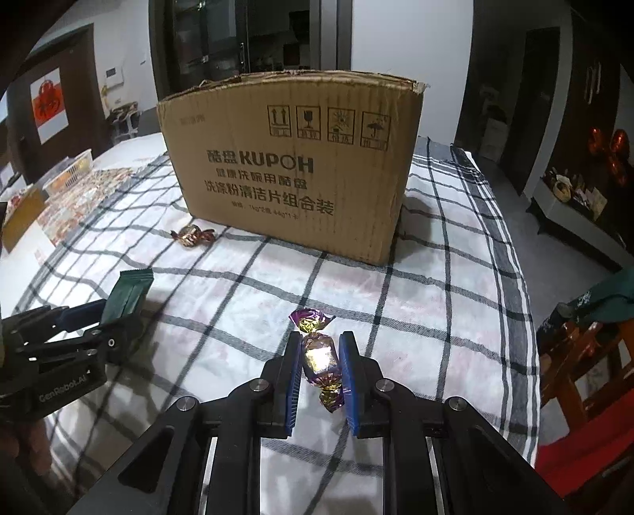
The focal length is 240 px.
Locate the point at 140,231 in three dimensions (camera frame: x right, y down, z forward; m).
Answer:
(-0.239, -0.055, 0.257)

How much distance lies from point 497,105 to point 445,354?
11.885 ft

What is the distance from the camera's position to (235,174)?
19.0 centimetres

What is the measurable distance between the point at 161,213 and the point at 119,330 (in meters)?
0.221

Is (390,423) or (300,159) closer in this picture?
(390,423)

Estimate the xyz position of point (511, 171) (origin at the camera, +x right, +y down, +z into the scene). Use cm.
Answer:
(226.5, -120.9, 205.8)

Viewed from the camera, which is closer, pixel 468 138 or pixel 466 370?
pixel 466 370

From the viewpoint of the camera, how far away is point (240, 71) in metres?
1.136

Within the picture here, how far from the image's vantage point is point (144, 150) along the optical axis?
1.773 ft

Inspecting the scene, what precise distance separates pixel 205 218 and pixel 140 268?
96 mm

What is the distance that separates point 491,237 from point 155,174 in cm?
58.4

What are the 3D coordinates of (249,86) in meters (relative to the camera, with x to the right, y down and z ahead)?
(-0.048, -0.125, 0.123)

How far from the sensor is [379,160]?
0.452 ft

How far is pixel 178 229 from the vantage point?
0.254m

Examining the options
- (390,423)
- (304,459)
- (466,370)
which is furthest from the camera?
(466,370)

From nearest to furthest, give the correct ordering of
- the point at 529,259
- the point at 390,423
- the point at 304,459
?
the point at 390,423 < the point at 304,459 < the point at 529,259

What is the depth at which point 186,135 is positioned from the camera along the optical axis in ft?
0.559

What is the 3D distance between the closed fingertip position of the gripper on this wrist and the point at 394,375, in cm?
6.2

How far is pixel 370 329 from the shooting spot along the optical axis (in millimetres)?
175

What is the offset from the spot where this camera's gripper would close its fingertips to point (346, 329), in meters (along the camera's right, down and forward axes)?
(0.017, 0.005, 0.046)

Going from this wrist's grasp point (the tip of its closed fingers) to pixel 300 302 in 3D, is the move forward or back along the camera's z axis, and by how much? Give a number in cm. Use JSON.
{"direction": "forward", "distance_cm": 6.2}

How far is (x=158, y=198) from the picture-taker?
1.030ft

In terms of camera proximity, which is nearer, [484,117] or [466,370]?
[466,370]

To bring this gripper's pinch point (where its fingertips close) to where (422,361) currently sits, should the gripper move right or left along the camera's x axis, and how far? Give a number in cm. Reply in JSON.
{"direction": "right", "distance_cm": 7.2}

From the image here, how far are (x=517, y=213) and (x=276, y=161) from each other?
2353mm

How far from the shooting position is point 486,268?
0.698 ft

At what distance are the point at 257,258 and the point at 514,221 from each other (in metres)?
2.166
